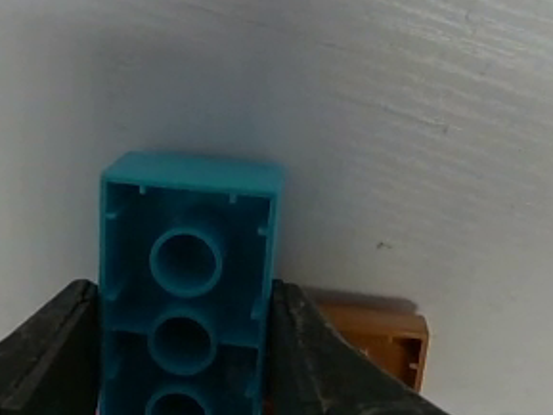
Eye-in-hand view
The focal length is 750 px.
true distance the cyan lego at (186,343) to the small orange lego at (374,335) (cm)	4.2
Euclidean pixel (29,324)–pixel (387,152) (cm)	7.3
farther object (pixel (320,368) | the cyan lego at (186,343))	cyan lego at (186,343)
